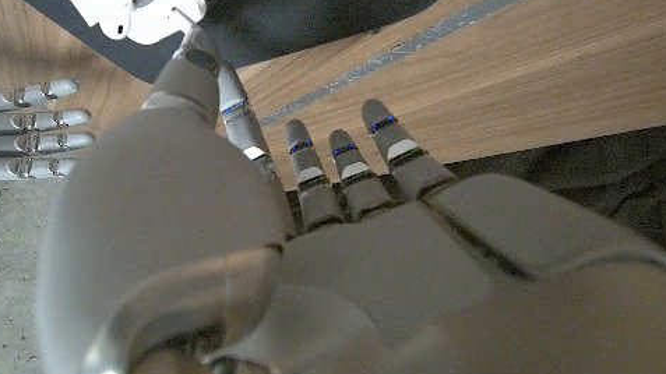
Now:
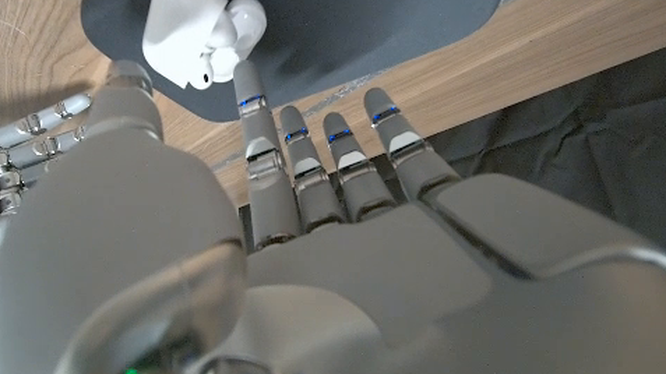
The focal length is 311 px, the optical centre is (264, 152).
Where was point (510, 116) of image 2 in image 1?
[557, 155]
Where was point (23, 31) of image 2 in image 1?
out of view
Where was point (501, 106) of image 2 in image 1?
[546, 143]
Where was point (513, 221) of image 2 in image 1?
on the gripper
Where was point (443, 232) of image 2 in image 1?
on the gripper
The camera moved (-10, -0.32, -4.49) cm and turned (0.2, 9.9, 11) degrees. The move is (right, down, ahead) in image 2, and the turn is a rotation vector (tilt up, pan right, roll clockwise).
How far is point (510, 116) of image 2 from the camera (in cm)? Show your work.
Same point in image 1: (557, 155)
Lens distortion: small
With the camera's turn undone = (557, 155) rotated by (-0.2, -9.9, -11) degrees = (465, 112)
Disparity in x = 465 - 510 = -45 px
Pixels from centre = 465 - 264 = 201 px
Depth = (focal length * move right - pixels from centre * move ahead) / disparity = (311 * (-10) - 201 * (-4.49)) / (-45) = (-3110 - (-902.49)) / (-45) = -2207.51 / (-45) = 49.1 cm
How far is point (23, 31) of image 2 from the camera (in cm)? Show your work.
Same point in image 1: out of view, so can't triangulate
Depth by eye ~ 26.3 cm
